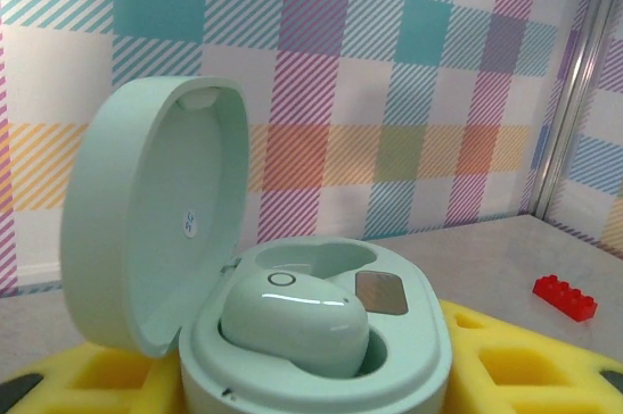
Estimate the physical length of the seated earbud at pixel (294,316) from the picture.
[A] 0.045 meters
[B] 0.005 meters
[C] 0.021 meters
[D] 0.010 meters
[C]
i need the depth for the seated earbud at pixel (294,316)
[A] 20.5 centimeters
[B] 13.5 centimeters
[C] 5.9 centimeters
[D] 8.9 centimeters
[C]
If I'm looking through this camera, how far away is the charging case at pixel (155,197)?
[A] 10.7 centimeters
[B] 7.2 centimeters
[B]
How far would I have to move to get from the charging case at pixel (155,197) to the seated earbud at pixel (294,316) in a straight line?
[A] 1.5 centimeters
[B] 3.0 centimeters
[B]
